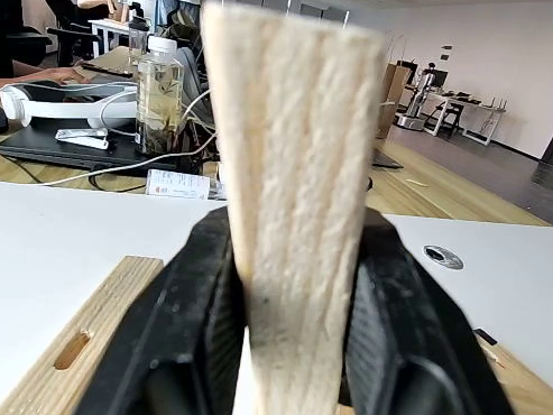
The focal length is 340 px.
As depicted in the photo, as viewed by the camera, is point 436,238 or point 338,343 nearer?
point 338,343

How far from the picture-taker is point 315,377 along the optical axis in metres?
0.079

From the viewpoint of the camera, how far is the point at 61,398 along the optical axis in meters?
0.204

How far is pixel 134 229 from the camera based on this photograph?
40.8 centimetres

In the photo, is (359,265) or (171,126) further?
(171,126)

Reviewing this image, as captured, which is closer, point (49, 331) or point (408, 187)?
point (49, 331)

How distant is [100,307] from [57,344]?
0.126 ft

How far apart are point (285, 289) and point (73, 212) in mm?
419

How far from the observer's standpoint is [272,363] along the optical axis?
0.077 meters

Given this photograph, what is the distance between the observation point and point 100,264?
0.345 meters

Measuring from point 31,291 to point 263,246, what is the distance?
0.315 meters

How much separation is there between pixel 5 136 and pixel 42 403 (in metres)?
0.534

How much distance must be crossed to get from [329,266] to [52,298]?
0.309 meters

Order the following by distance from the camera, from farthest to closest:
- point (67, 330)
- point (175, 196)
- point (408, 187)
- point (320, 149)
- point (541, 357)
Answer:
point (408, 187) > point (175, 196) > point (541, 357) > point (67, 330) > point (320, 149)

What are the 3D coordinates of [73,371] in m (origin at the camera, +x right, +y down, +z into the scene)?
(-0.125, 0.101, 0.219)

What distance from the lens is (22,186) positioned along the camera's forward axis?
0.446 m

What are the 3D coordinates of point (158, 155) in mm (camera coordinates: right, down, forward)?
(-196, -88, 579)

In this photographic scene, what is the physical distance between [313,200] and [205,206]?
0.442 m

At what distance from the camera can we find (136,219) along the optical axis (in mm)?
426

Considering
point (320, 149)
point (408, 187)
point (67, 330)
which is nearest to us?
point (320, 149)

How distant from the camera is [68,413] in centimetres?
20.3

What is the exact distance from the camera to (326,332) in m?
0.072

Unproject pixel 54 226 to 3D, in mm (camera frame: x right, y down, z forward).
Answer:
(-239, 20, 383)
